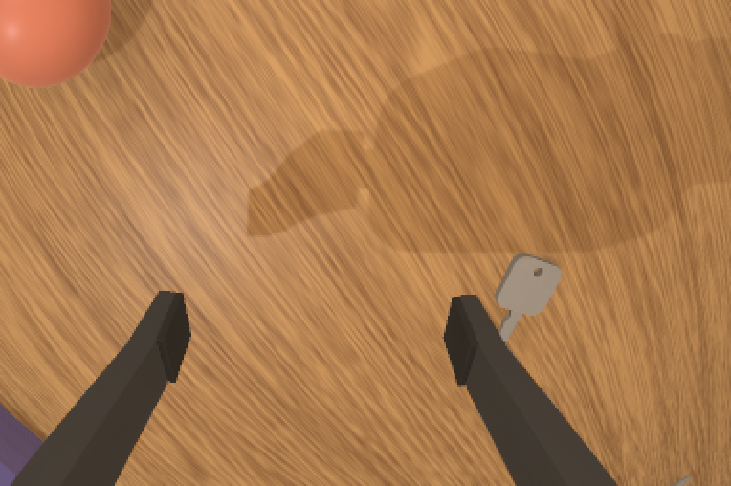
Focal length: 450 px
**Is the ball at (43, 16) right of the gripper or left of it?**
left

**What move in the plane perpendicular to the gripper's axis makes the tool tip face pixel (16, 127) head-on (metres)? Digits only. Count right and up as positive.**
[-0.128, +0.042]

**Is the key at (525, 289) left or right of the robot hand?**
right

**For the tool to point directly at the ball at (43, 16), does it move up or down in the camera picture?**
up

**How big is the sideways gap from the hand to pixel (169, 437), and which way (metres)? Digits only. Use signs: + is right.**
-0.077

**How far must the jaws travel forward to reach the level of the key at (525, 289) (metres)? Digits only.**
0.037

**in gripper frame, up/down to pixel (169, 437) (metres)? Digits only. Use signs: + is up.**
-0.113

